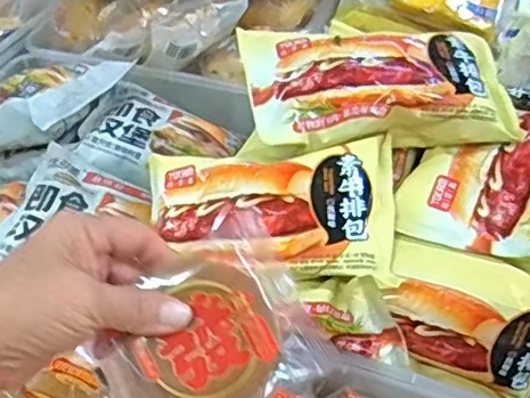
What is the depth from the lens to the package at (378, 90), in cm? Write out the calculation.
Edge pixels: (248, 92), (509, 95)
Actual span across the line of sight ≈ 18.2 cm
Apparent span = √((509 - 248)² + (95 - 92)²) = 261 px
Focal length ≈ 640 px
Depth = focal length · actual span / apparent span = 640 · 18.2 / 261 = 44.6 cm
